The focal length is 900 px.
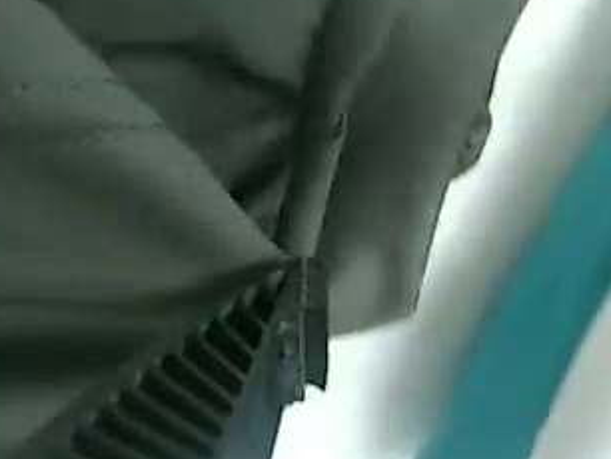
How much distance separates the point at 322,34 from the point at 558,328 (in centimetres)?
6.2

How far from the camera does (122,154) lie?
0.135 metres

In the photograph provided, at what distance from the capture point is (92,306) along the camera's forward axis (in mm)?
142

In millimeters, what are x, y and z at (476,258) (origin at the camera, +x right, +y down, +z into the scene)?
(31, 5, 166)

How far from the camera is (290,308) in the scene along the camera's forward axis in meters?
0.124

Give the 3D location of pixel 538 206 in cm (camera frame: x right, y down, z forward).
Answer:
(4.3, -0.4, 16.5)

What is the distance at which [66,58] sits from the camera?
0.132m

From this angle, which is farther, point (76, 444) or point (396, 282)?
point (396, 282)

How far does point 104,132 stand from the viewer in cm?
13.4

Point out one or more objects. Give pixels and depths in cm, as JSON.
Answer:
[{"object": "teal shirt", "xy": [598, 224], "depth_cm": 15.0}]

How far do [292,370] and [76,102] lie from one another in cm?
5.0

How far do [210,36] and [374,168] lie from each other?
32 mm

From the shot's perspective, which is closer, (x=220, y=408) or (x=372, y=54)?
(x=220, y=408)

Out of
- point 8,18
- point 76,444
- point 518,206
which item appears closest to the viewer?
point 76,444

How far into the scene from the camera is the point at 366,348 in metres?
0.167

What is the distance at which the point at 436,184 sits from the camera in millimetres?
142

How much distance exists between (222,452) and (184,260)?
4.7 cm

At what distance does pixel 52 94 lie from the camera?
0.132 meters
